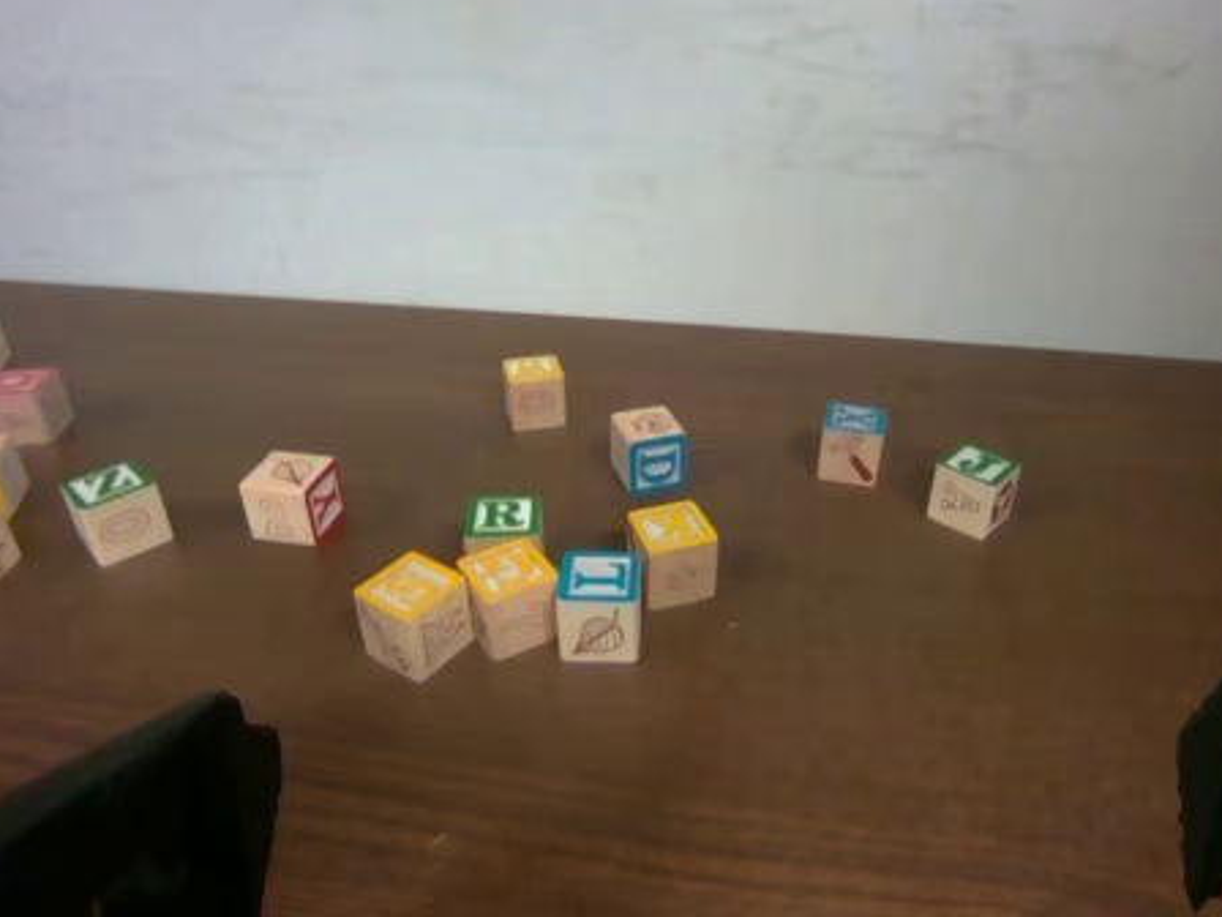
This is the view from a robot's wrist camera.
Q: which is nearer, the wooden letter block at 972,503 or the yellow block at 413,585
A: The yellow block is nearer.
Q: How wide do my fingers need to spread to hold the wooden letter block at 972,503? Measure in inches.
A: About 1.4 inches, judging by the image.
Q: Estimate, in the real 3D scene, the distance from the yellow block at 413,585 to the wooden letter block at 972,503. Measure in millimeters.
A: Just about 250 millimeters.
